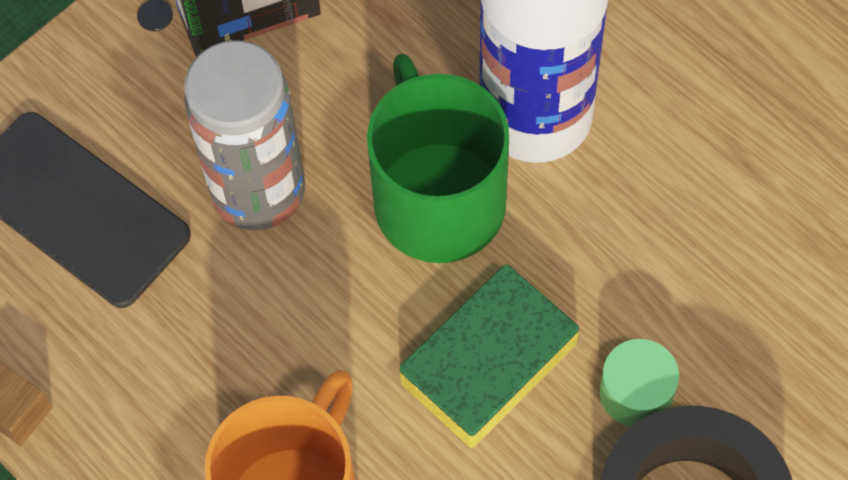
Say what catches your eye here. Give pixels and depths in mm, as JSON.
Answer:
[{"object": "block", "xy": [20, 406], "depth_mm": 1166}, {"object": "cylinder", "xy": [638, 381], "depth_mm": 1162}]

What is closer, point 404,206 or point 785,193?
point 404,206

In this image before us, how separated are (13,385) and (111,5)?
0.29 meters

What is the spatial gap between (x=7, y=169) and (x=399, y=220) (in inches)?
10.59

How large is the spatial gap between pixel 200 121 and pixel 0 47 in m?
1.34

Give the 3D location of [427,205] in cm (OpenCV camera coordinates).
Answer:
(0.2, -2.1, 115.4)

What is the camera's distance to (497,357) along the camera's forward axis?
1.18 meters

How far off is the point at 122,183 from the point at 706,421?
409 millimetres

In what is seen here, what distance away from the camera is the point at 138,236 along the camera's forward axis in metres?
1.24

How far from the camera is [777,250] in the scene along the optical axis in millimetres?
1232

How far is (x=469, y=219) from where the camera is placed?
1181mm

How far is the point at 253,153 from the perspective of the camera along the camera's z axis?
114.0 centimetres

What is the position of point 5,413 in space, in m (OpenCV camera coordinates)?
(-0.255, 0.106, 1.165)

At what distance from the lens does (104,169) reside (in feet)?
4.12

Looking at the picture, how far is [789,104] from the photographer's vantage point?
4.182 feet

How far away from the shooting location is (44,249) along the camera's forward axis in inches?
48.61

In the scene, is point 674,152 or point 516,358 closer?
point 516,358

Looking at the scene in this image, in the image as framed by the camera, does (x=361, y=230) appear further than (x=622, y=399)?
Yes
